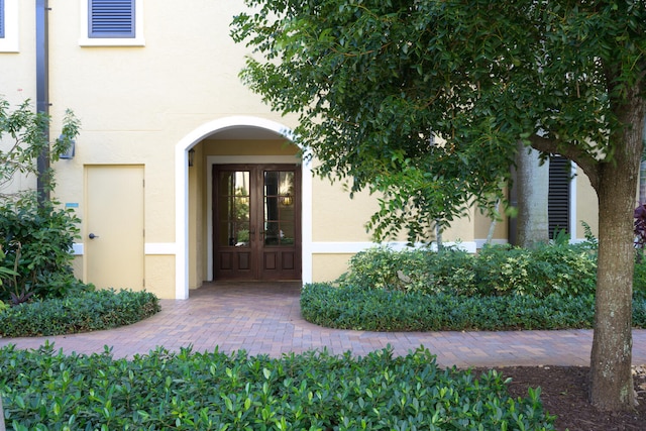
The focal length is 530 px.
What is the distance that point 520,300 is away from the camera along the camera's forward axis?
7.16 metres

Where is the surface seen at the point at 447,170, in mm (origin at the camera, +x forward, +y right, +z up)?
(2984, 700, 255)

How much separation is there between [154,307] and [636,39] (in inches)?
276

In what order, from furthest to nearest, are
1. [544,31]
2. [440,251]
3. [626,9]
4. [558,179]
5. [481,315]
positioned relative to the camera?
[558,179] > [440,251] > [481,315] > [544,31] > [626,9]

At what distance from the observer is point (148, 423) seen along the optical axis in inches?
117

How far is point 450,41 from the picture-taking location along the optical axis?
308 cm

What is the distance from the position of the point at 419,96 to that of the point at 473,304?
436 cm

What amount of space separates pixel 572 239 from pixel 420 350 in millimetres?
7696

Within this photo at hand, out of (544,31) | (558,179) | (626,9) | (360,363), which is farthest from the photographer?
(558,179)

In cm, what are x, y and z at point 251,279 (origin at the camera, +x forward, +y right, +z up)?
(1163, -156, -139)

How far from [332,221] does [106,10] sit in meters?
5.24

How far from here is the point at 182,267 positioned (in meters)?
9.06

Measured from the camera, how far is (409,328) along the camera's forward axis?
6.77m

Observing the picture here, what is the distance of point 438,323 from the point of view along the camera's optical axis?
22.1 ft

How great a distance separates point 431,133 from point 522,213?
681 centimetres

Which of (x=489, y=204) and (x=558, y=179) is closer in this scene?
(x=489, y=204)

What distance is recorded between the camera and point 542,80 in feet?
10.1

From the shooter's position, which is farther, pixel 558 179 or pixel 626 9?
pixel 558 179

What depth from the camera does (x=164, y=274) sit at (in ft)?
29.8

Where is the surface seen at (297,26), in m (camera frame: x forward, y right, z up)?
(3.30, -0.16, 1.17)

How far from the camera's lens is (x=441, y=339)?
250 inches

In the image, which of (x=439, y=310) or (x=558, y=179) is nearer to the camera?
(x=439, y=310)

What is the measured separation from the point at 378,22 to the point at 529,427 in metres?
2.45
